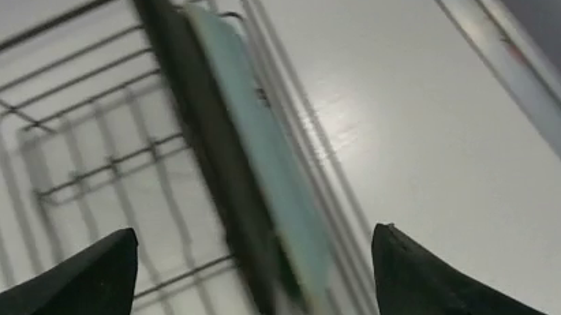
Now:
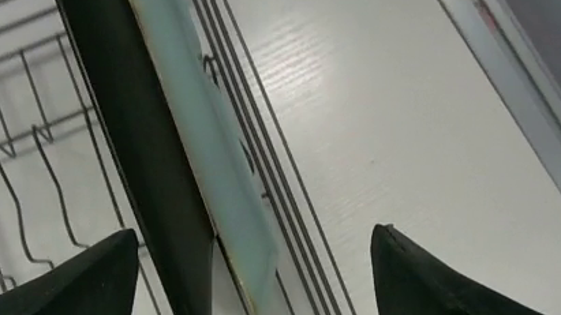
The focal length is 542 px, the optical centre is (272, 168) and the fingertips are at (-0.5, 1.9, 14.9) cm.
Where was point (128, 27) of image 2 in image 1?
[198, 60]
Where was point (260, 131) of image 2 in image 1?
[314, 160]
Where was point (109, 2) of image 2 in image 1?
[182, 38]
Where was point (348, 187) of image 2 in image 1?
[395, 210]
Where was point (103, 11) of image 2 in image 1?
[178, 44]
